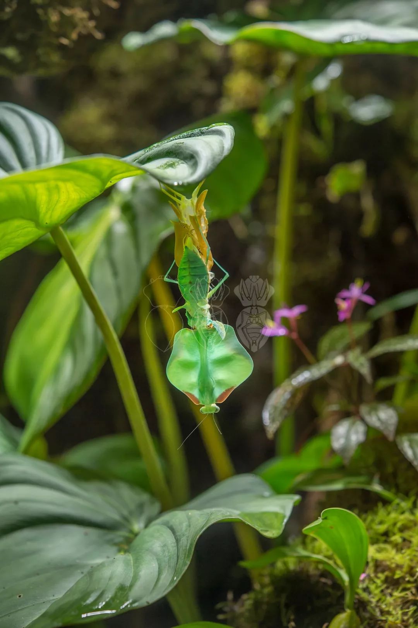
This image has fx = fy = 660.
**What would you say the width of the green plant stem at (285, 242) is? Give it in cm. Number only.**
0.6

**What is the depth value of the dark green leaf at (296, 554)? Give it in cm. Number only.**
16.9

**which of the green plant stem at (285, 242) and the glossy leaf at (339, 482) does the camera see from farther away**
green plant stem

